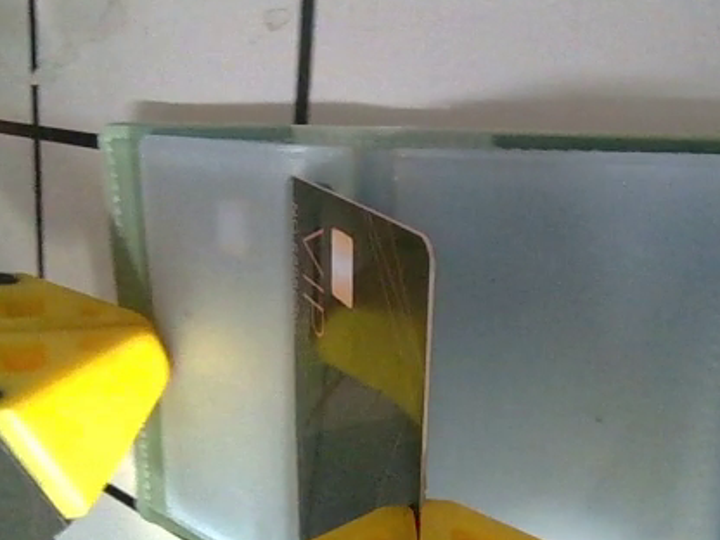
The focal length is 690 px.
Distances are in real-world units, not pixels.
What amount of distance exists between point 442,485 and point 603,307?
4.7 cm

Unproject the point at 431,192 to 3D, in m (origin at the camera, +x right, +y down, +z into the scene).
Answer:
(0.013, -0.013, 0.119)

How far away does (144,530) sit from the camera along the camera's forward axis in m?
0.19

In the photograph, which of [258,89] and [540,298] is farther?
[258,89]

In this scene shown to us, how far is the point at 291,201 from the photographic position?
0.14m

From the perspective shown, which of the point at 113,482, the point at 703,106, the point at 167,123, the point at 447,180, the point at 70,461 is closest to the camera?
the point at 703,106

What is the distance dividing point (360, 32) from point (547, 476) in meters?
0.09

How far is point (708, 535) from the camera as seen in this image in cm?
9.4

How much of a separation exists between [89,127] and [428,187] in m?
0.11

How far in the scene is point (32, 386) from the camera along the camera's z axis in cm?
13.3

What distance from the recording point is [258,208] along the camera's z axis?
14.3cm

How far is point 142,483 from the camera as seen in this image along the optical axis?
0.601 feet

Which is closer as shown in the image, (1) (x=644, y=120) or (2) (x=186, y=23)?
(1) (x=644, y=120)

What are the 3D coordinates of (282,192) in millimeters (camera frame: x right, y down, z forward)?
(-15, -15, 139)

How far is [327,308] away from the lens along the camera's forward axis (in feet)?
0.41

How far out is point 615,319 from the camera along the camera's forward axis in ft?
0.33

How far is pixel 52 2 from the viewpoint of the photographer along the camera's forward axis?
0.19 meters

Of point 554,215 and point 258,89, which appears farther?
point 258,89

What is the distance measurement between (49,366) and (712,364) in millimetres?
121

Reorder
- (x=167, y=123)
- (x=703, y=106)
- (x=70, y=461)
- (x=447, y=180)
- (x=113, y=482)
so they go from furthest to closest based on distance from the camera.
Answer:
(x=113, y=482), (x=167, y=123), (x=70, y=461), (x=447, y=180), (x=703, y=106)

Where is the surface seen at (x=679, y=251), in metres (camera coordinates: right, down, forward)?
(0.045, -0.003, 0.093)

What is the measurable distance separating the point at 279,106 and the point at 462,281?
5.7 cm

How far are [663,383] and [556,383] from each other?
0.65 inches
